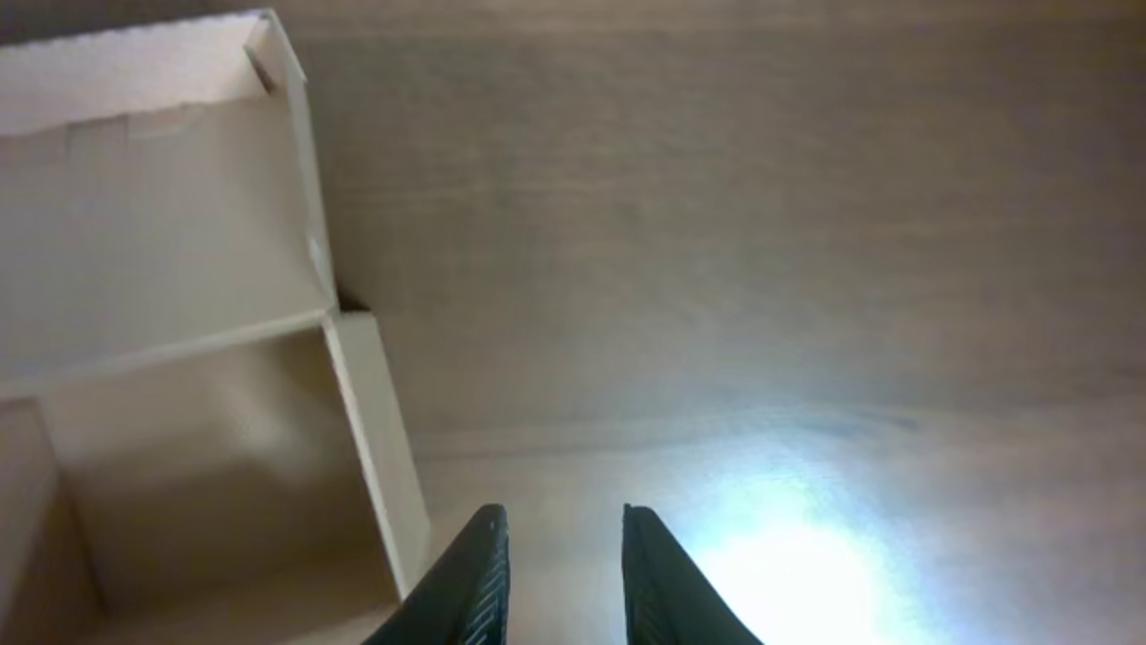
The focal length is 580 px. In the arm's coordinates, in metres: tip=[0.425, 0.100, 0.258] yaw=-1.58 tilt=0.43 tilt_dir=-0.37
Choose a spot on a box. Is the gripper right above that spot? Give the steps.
Box: pixel (212, 509)
Spot straight below the gripper: (501, 363)
Error right in the image ≈ -0.169 m
Error up in the image ≈ -0.086 m
Image right, in the arm's axes = (cos(yaw), sin(yaw)) = (cos(-1.58), sin(-1.58)) = (-0.009, -1.000)
Image up, in the arm's axes = (-sin(yaw), cos(yaw)) = (1.000, -0.009)
Move = error right × image right + error up × image up = -0.169 × (-0.009, -1.000) + (-0.086) × (1.000, -0.009) = (-0.084, 0.170) m
Target = tip + move = (0.425, 0.100) + (-0.084, 0.170) = (0.341, 0.270) m
Distance to move = √((-0.084)² + 0.170²) = 0.190 m
Lined up (within 0.02 m)? 0.190 ≥ 0.02, so no
